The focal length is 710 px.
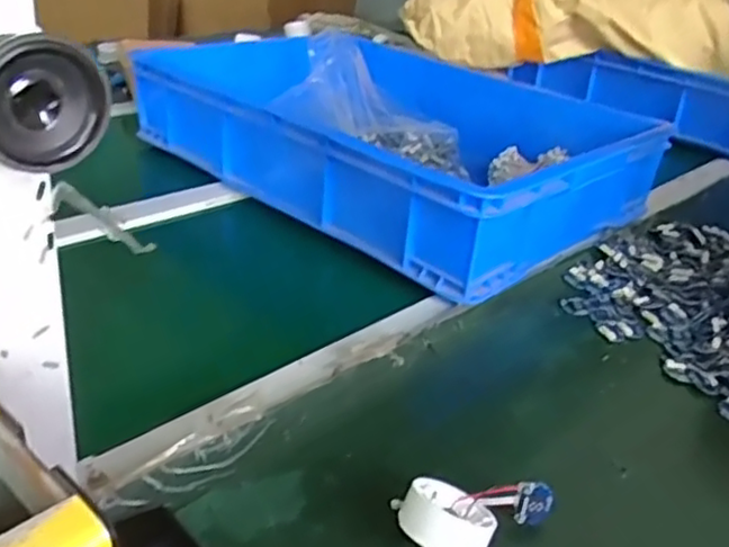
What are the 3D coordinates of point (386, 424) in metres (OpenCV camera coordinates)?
(0.016, 0.111, 0.524)

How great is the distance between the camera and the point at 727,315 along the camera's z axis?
0.70m

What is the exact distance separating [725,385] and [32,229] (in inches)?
21.81

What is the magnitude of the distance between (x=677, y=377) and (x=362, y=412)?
11.51 inches

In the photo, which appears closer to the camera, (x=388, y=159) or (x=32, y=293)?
(x=32, y=293)

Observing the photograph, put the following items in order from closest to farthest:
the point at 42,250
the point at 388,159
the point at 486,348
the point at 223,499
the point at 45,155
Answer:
the point at 45,155 < the point at 42,250 < the point at 223,499 < the point at 486,348 < the point at 388,159

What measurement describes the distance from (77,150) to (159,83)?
2.173ft

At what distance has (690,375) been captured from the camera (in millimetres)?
624

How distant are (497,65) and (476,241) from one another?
0.79 meters

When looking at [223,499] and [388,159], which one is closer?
[223,499]

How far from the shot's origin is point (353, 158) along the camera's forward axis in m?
0.71

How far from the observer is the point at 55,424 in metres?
0.38

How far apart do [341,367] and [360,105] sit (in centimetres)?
44.7

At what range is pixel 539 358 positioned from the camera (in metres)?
0.62

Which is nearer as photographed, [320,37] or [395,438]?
[395,438]

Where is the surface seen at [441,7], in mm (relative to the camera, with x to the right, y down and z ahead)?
(135, -465, 1245)

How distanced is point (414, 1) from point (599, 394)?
0.91 meters

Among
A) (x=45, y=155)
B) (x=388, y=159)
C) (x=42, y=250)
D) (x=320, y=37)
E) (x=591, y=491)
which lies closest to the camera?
(x=45, y=155)

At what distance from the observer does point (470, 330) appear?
641 mm

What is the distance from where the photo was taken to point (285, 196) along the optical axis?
814 mm

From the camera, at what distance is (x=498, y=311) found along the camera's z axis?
0.67 meters

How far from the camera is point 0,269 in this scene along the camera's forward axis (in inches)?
12.90

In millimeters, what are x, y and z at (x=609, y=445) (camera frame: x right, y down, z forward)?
(183, 129, 534)
